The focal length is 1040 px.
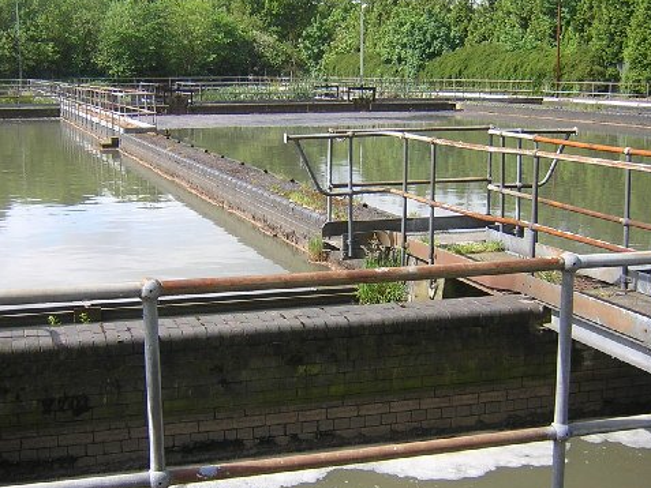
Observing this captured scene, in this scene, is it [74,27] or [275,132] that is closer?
[275,132]

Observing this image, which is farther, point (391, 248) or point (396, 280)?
point (391, 248)

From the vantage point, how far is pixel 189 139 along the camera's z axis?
99.6 ft

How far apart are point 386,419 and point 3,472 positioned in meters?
2.59

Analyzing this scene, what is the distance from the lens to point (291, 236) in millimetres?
13430

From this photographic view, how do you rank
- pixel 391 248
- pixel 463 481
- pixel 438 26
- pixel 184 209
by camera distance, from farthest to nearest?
pixel 438 26, pixel 184 209, pixel 391 248, pixel 463 481

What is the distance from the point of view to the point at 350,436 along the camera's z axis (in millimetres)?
7151

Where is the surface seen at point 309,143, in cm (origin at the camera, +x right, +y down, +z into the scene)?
(-46, -281, 2914)

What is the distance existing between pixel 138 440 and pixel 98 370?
1.80 ft

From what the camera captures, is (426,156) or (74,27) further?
(74,27)

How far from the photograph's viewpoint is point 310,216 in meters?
12.9

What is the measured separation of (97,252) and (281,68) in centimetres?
6614

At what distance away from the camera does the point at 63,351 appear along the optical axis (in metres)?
6.48

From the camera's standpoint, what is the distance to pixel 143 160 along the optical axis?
2403cm

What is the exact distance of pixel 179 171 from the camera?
67.7 feet

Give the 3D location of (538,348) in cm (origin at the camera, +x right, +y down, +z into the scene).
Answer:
(156, 76, 765)

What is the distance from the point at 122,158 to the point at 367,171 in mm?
6696

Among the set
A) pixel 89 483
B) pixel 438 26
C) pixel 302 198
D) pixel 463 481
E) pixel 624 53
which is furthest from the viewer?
pixel 438 26

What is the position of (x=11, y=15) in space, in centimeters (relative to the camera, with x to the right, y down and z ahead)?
(-2047, -1491, 6719)

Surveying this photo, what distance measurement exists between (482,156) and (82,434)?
19.8 meters

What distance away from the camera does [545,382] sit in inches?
303

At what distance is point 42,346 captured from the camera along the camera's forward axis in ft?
21.2

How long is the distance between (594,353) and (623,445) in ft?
2.62
